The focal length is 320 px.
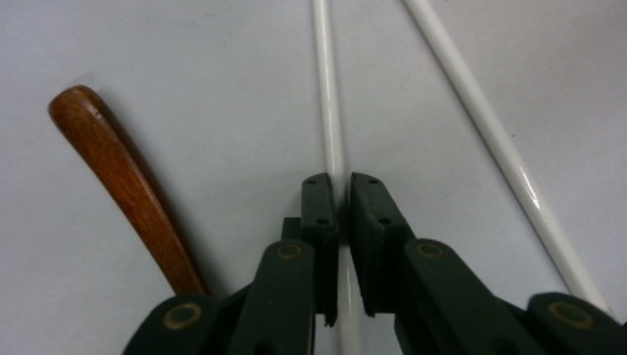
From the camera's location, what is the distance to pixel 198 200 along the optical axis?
0.105 metres

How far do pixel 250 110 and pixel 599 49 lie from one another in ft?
0.413

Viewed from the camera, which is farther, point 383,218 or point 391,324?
point 391,324

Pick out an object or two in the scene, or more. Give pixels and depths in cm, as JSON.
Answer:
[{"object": "wooden spoon", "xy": [123, 187], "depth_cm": 9.8}]

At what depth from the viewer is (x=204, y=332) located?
5.3 centimetres

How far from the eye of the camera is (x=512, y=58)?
0.365 feet

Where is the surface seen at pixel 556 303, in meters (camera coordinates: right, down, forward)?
(0.042, 0.022, 0.055)

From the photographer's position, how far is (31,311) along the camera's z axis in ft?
0.334

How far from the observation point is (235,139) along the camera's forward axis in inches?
4.10

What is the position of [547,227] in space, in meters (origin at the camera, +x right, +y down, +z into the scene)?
(0.088, 0.018, 0.119)

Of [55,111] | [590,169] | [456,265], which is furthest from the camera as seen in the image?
[590,169]

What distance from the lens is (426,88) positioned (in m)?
0.109

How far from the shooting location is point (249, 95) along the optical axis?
10.3 centimetres

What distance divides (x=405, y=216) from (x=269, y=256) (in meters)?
0.063

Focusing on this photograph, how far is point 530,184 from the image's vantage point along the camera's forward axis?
0.117 m

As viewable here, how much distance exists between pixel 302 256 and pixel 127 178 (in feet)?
0.215

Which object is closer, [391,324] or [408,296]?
[408,296]

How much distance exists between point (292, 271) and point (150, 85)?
0.077m
